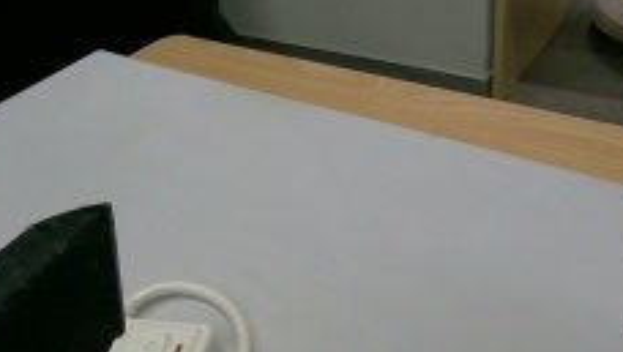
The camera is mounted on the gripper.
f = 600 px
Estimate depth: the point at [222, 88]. 543 millimetres
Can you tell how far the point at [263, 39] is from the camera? 1858 millimetres
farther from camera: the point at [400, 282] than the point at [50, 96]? nope
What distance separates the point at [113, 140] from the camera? 494 millimetres
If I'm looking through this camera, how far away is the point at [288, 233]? 369 millimetres
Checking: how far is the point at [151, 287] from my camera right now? 332 millimetres
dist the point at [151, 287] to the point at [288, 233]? 88 millimetres
